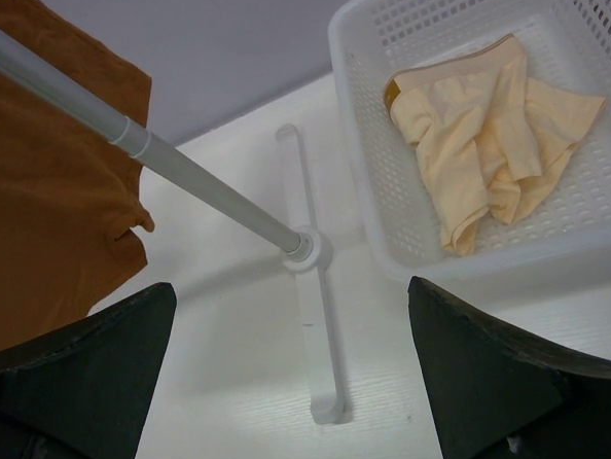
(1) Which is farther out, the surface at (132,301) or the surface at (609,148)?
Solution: surface at (609,148)
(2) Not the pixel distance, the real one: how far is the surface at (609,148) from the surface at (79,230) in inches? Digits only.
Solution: 19.3
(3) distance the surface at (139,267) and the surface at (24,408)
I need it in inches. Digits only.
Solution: 13.4
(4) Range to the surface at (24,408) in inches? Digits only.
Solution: 2.7
